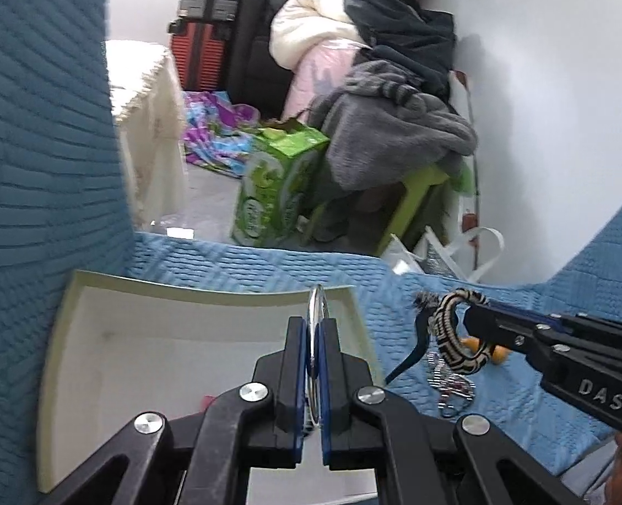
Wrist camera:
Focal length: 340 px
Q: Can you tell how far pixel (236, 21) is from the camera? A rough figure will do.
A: approx. 114 centimetres
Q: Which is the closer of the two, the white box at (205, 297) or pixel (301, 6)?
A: the white box at (205, 297)
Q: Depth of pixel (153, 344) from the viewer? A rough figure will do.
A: approx. 31 centimetres
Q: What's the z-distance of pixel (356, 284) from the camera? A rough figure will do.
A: approx. 44 centimetres
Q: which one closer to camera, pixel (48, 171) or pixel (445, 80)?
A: pixel (48, 171)
